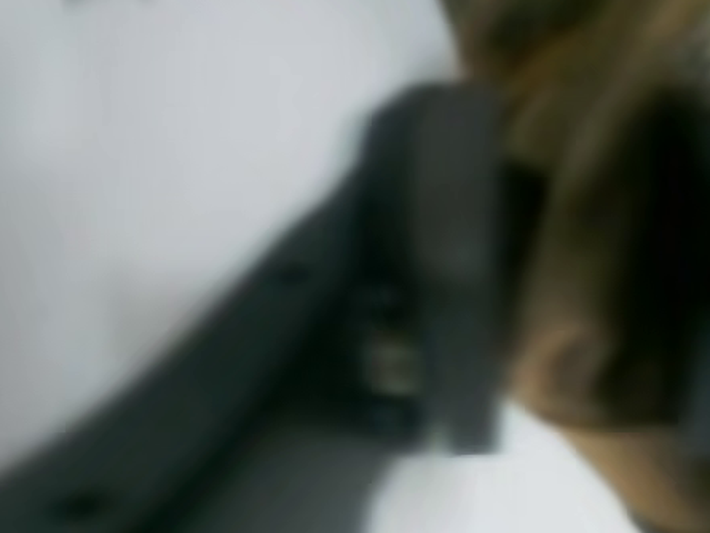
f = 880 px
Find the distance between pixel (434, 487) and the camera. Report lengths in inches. ~6.1 in
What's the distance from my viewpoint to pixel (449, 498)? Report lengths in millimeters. ~153 mm
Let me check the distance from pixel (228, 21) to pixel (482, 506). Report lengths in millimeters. ~97 mm
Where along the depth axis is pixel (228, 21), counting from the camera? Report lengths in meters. ~0.165 m
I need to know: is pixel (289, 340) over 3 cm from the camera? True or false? true
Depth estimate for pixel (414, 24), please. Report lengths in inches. ~6.1 in
